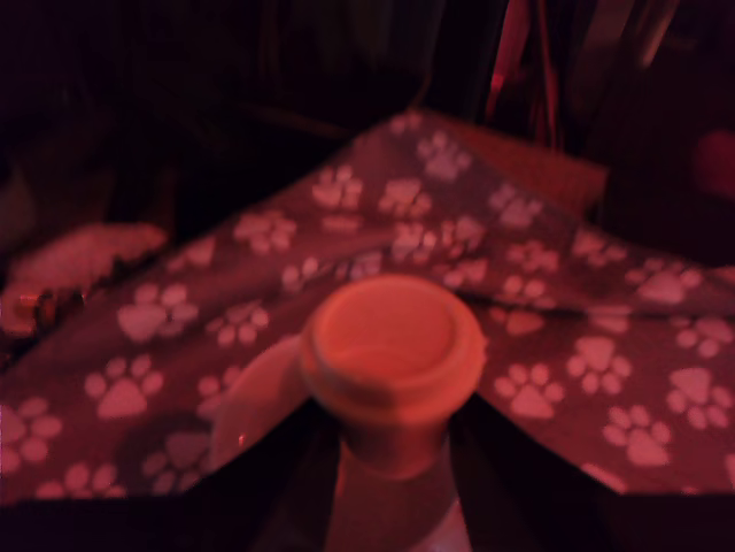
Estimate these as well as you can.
For this image, determine the depth of the spot at pixel <610, 236>. (Unit: mm) Digits only.
Answer: 306
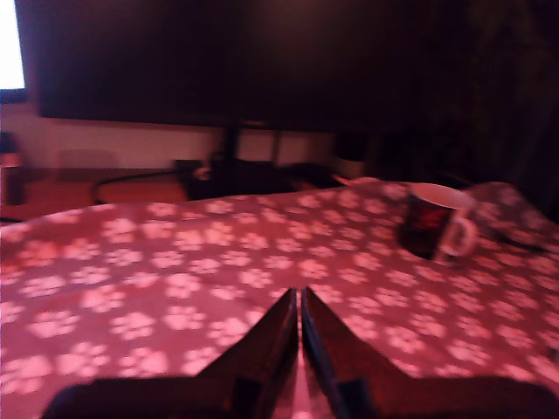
For this image, determine the depth of the cup at <433, 225>. (Unit: mm) Digits only.
Answer: 492
